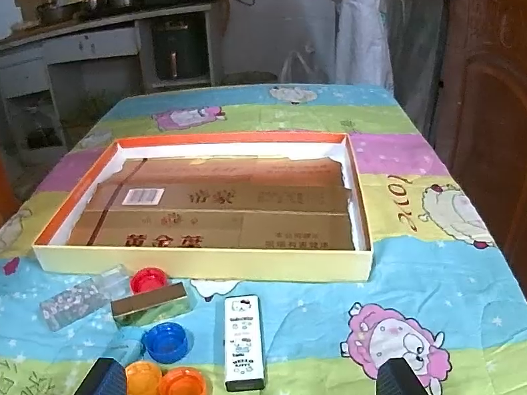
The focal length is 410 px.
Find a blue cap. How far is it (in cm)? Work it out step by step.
Position in the image: (167, 340)
Endpoints: (147, 351), (187, 333)
Size in the image = √((187 − 147)² + (351 − 333)²) = 44 px
True size ≈ 3.2 cm
Distance = focal length × true size ÷ size in the image = 410 × 3.2 ÷ 44 = 29.8 cm
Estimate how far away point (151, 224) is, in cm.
40.0
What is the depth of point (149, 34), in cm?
166.5
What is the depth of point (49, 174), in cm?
51.7
